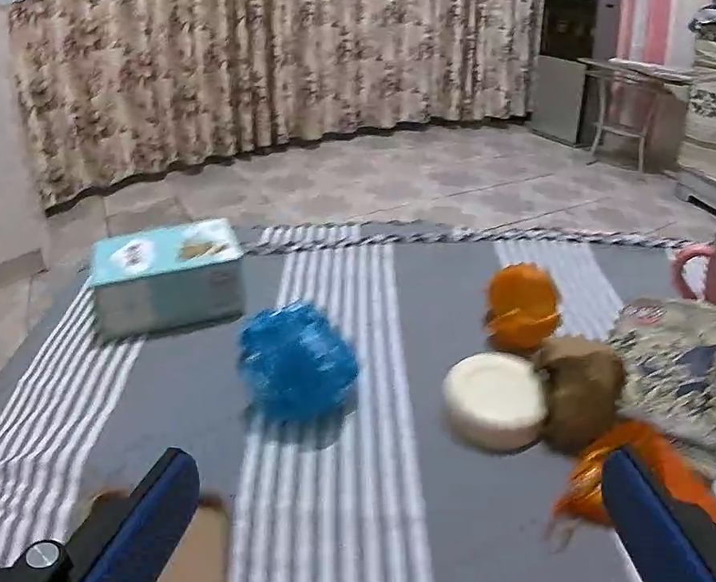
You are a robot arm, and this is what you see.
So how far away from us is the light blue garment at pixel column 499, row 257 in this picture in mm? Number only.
light blue garment not visible

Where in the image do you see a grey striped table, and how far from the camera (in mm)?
column 334, row 526, 200 mm

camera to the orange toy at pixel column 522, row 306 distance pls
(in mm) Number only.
309

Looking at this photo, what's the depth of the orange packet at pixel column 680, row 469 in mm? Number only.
181

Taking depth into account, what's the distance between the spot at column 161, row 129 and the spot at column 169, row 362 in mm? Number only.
2020

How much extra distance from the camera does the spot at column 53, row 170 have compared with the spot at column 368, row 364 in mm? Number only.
1480

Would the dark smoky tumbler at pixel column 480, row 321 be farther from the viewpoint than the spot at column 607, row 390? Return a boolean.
not visible

